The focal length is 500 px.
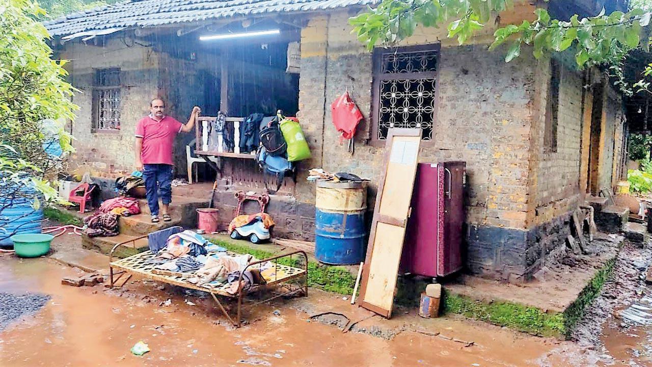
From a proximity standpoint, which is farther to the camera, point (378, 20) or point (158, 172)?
point (158, 172)

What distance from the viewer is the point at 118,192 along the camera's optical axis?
9.66m

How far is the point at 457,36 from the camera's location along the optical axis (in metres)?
6.41

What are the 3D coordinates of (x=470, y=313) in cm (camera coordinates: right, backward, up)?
(171, -586, -154)

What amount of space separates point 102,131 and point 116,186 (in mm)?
2034

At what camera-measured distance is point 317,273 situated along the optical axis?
22.6 feet

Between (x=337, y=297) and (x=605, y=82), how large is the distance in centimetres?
747

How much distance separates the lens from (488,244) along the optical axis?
6340 millimetres

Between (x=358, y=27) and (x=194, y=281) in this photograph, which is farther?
(x=194, y=281)

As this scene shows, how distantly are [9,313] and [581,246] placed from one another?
27.4 ft

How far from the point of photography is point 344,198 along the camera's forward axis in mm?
6656

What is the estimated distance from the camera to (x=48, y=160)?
4.29 metres

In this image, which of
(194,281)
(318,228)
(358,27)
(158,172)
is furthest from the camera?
(158,172)

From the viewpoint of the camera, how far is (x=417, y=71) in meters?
6.88

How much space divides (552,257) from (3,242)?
8932mm

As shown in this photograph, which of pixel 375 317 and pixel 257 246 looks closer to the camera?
pixel 375 317

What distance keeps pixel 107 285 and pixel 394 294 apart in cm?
388

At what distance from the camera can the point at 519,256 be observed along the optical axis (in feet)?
20.2

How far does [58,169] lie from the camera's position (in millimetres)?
4523

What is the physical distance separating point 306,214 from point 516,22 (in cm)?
403

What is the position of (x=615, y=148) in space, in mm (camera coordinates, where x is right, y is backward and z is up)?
(8084, -13859, 990)

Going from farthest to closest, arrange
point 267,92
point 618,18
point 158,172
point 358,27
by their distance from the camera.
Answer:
point 267,92
point 158,172
point 358,27
point 618,18

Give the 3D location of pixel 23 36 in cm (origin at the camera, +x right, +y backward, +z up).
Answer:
(-230, -376, 111)
